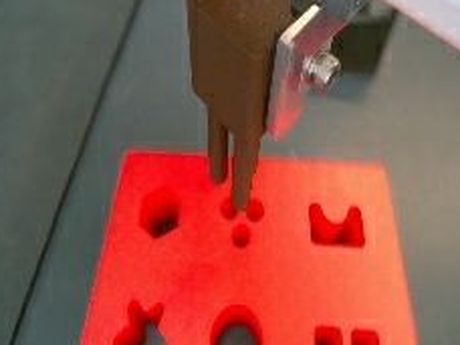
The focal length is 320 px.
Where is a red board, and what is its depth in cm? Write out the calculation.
Pixel: (313, 267)
Edge pixels: (97, 275), (404, 275)
Span in pixels = 404 − 97 = 307 px
Actual span ≈ 22.9 cm
Depth = focal length × actual span ÷ span in pixels = 320 × 22.9 ÷ 307 = 23.9 cm
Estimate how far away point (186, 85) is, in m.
0.387
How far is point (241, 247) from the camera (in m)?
0.263
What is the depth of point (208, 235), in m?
0.250
